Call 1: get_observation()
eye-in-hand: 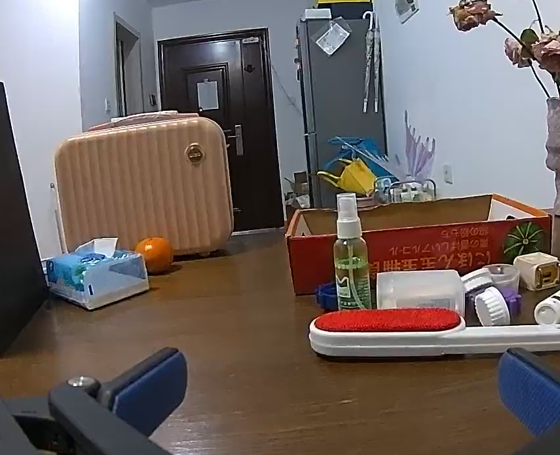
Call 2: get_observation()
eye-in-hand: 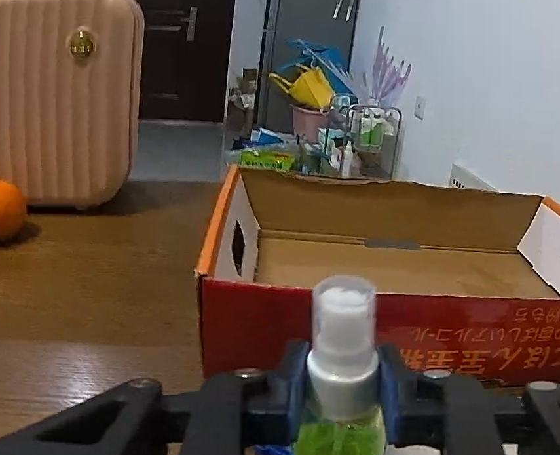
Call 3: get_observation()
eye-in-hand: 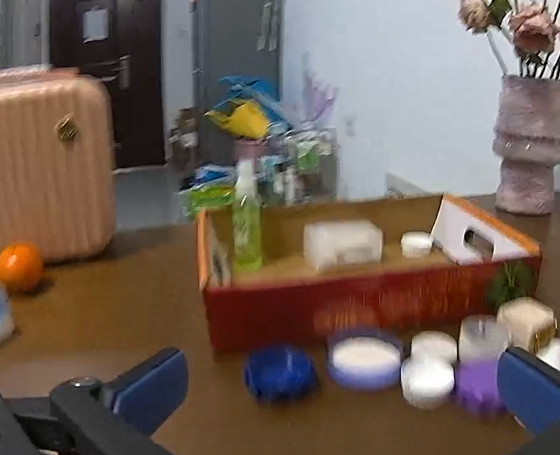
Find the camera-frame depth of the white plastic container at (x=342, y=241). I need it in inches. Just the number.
22.6

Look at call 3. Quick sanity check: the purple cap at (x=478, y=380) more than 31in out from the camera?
Nope.

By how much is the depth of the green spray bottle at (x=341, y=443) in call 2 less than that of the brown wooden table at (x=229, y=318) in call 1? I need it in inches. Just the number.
15.8

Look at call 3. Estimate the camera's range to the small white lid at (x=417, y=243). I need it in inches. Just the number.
24.1

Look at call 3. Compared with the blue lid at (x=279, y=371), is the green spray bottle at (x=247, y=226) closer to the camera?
Nope.

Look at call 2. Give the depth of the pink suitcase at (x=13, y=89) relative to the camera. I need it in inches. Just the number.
16.8

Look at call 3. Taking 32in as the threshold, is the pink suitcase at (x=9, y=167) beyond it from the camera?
Nope.

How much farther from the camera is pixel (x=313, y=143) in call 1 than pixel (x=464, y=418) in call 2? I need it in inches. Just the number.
129.7

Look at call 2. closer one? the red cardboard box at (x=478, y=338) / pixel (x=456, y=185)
red cardboard box at (x=478, y=338)

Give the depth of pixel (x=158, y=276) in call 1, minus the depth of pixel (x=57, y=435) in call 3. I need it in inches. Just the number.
25.3

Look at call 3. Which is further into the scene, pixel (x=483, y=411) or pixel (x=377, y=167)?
pixel (x=377, y=167)

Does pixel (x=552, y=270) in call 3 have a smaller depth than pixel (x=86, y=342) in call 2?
Nope.

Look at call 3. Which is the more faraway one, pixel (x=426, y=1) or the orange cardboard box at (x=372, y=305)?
pixel (x=426, y=1)

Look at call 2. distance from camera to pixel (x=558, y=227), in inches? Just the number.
16.8

